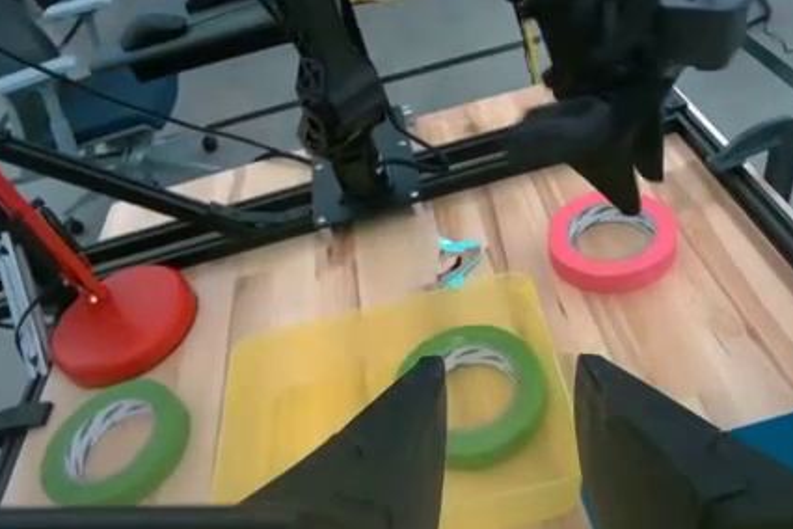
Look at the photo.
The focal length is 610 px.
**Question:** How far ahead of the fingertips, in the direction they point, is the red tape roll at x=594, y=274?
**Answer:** Estimated 41.0 centimeters.

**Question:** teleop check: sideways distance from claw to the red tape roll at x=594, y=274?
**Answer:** For the red tape roll at x=594, y=274: 11.0 centimeters to the right.

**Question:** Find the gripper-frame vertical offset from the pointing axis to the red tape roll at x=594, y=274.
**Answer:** In the tool frame, the vertical correction needed to align with the red tape roll at x=594, y=274 is 13.1 centimeters down.

